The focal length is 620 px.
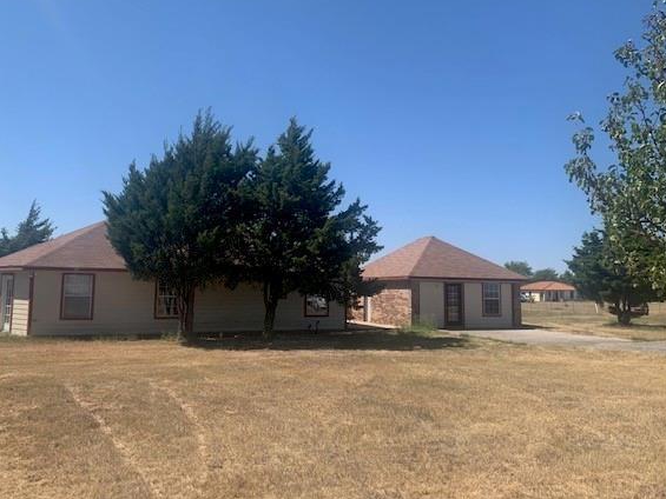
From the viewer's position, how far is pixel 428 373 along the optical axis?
43.2 ft

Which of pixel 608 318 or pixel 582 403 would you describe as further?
pixel 608 318

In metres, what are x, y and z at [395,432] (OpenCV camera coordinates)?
(0.79, 2.32, 7.91)

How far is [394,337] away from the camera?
2261 centimetres

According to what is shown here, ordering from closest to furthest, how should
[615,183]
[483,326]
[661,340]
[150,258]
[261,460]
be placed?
[615,183] → [261,460] → [150,258] → [661,340] → [483,326]

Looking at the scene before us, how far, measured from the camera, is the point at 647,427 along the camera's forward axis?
8.45 metres

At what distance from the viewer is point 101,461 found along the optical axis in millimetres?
6434

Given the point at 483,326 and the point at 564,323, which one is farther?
the point at 564,323

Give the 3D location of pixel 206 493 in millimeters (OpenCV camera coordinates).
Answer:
(-1118, 2168, 5568)

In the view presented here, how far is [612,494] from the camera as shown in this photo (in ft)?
18.7

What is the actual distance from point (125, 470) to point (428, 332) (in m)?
19.4

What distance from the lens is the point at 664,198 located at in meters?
5.12

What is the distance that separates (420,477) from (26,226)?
43181 millimetres

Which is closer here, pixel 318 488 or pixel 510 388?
pixel 318 488

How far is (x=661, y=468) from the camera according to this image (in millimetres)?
6516

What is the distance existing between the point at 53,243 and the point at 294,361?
1293cm

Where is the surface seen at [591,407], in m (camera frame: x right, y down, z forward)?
(4.06, 2.49, 9.79)

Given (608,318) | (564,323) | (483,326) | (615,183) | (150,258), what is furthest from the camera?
(608,318)

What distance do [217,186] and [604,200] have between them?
14567 mm

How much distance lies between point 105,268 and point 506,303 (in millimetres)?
18836

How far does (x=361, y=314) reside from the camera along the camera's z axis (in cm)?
3463

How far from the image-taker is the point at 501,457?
6.89 metres

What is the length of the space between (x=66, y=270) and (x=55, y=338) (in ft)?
7.37
